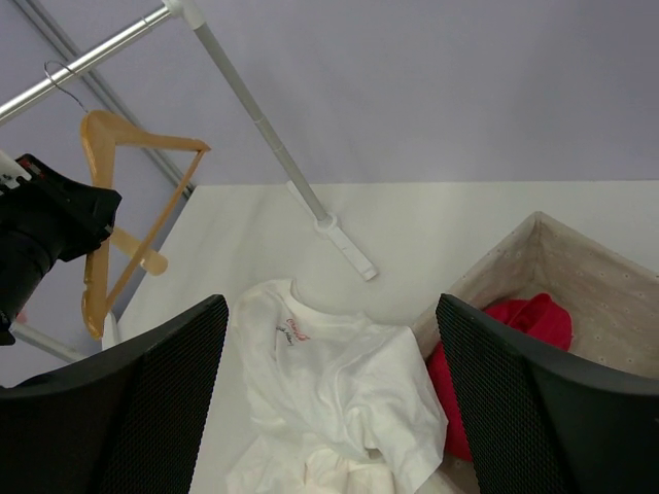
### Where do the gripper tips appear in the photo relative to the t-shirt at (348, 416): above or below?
In the photo, the gripper tips are above the t-shirt at (348, 416).

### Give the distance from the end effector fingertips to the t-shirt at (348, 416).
Close to 41 cm.

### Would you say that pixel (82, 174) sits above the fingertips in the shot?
Yes.

